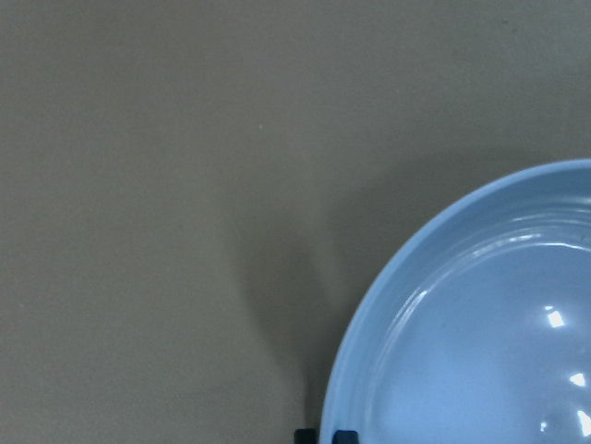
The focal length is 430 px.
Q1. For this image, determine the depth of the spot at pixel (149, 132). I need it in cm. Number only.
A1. 14.5

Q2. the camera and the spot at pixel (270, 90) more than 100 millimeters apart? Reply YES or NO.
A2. YES

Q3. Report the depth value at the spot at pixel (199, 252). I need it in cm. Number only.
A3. 15.0

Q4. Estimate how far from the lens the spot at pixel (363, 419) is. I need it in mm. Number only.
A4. 156

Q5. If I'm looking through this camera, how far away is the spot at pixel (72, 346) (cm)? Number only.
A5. 14.6

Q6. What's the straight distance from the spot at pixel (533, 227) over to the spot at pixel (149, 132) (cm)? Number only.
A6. 14.1

